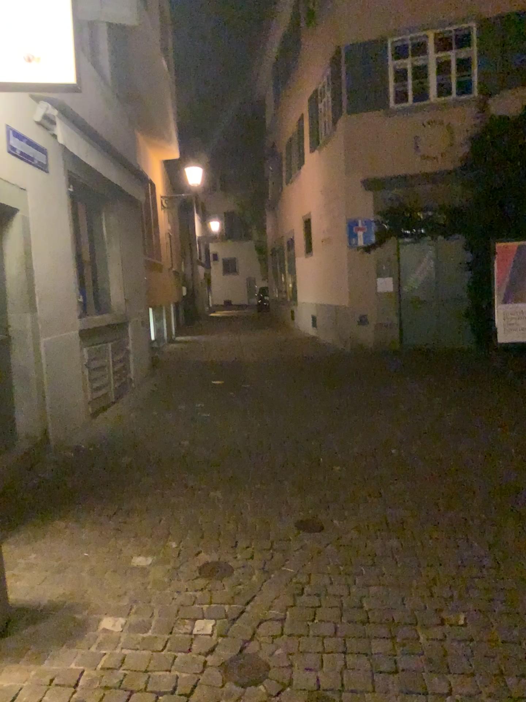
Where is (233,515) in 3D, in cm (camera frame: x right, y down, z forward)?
(-19, 111, 377)

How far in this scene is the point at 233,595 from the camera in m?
2.81

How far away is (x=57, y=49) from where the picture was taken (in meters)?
3.56

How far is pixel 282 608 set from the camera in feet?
8.85

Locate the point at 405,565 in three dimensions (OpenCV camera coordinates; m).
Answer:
(0.77, 1.18, 3.11)

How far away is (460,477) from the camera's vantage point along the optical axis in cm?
446

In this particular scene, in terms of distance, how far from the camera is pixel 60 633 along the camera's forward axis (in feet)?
8.20

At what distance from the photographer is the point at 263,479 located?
14.5 ft

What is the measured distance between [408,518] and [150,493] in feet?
5.79

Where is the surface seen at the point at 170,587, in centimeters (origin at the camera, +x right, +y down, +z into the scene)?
(-46, 120, 288)

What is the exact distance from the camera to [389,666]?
7.54 feet

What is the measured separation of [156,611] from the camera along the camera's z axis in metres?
2.67

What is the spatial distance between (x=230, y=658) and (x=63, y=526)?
1.62m

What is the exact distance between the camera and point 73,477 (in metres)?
4.42

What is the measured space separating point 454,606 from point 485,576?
37 centimetres
